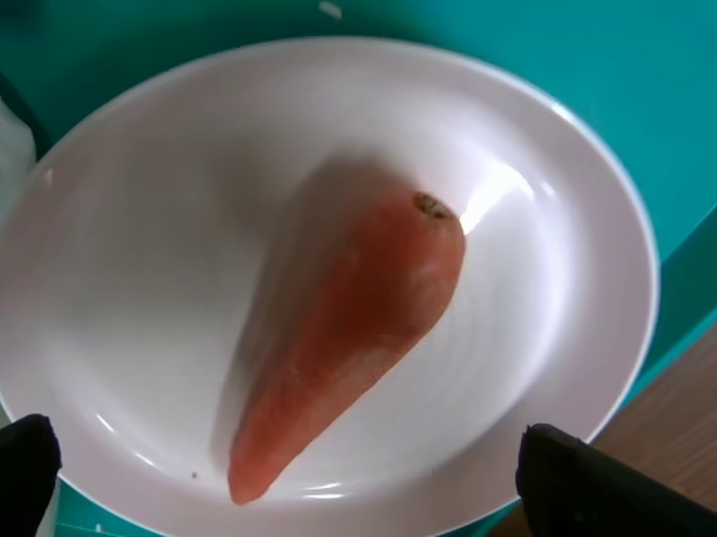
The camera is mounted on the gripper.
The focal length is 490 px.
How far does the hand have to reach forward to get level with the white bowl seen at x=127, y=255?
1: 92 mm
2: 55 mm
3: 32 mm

2: 55 mm

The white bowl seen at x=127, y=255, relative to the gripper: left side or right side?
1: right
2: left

2: left

